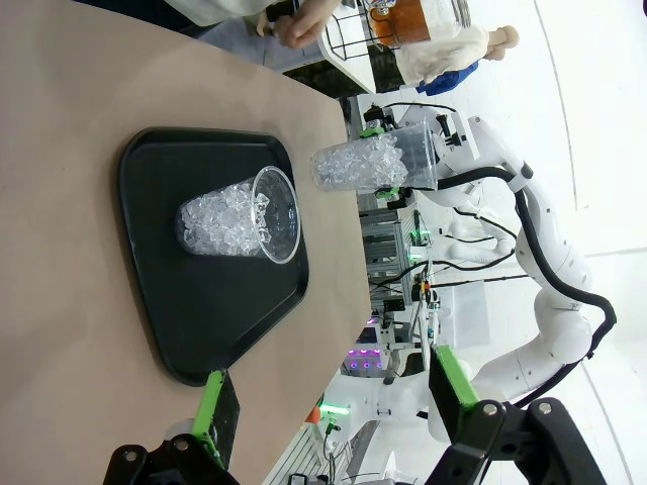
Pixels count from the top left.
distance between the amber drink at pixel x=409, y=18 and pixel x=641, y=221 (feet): 12.6
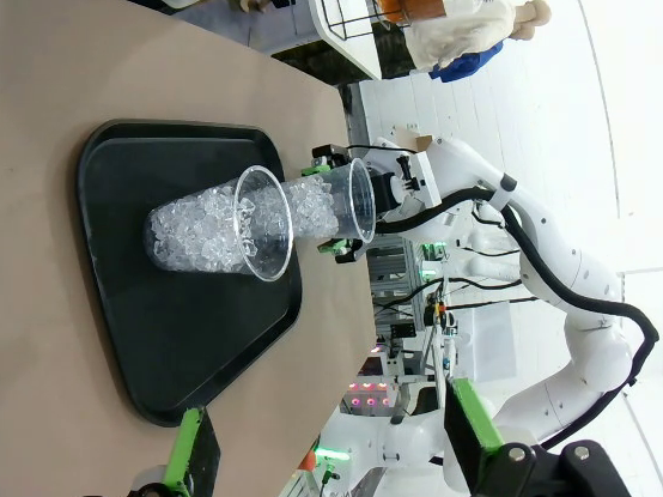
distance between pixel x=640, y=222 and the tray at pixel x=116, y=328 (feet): 13.7
